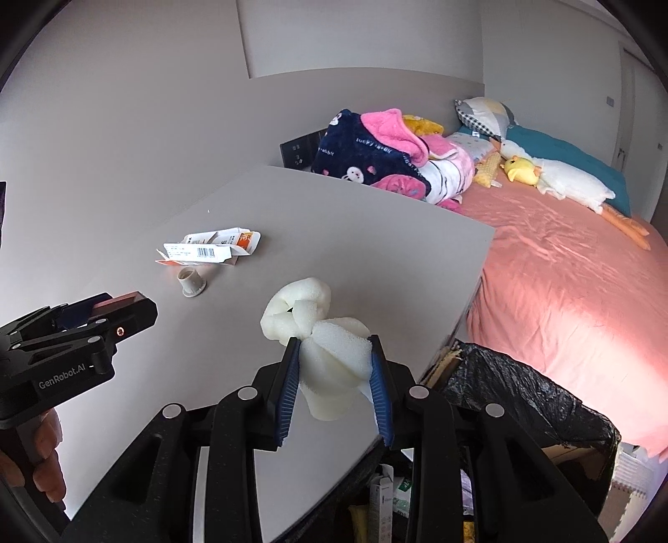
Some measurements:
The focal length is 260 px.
Length of the straight line joining the black bag seen at (521, 396) and the grey table seen at (375, 233)? Answer in a sentence.
Measured point to point, the black bag seen at (521, 396) and the grey table seen at (375, 233) are 287 mm apart.
Is the grey table seen at (375, 233) in front of the spot at (244, 117), as seen from the camera? Reply YES or NO.
YES
Need depth of the black bag seen at (521, 396) from the camera. Answer in a sentence.
The black bag seen at (521, 396) sits 238 mm from the camera.
is the spot at (366, 201) nearer to camera compared to the spot at (436, 98)
Reply YES or NO.
YES
In this photo, does the spot at (301, 262) lie less than 220 mm from the point the shot was taken from? Reply YES or NO.
NO
In this picture, how far from the camera is the spot at (265, 267)? Answer in a sentence.
The camera is separated from the spot at (265, 267) by 286 mm.
From where this photo was taken, how far away is the spot at (514, 199)? Answer in a sentence.
The spot at (514, 199) is at a depth of 876 mm.
